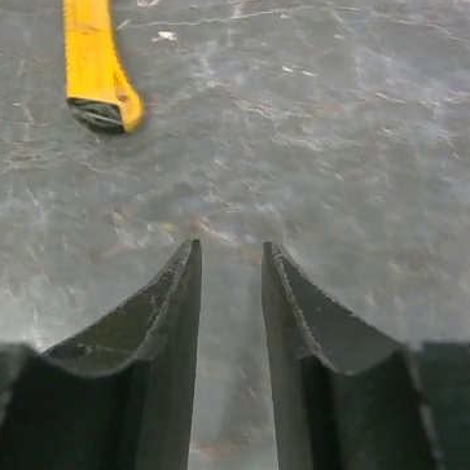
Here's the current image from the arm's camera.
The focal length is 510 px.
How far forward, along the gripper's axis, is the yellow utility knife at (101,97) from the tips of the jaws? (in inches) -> Approximately 3.9 in
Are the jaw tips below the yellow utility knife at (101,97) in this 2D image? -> Yes
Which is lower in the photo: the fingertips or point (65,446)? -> Point (65,446)
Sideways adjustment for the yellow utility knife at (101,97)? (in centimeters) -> 6.0 cm to the left
